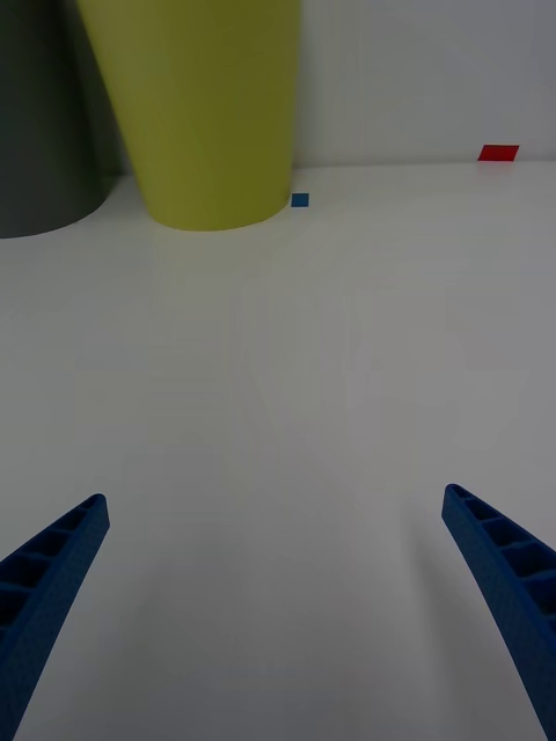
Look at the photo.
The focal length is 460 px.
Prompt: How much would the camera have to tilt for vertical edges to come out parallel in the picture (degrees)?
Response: ~42°

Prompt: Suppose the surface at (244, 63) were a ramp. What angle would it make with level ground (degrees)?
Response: ~83°

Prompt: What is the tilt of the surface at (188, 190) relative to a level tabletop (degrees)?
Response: ~84°

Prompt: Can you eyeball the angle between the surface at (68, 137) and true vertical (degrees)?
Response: ~5°

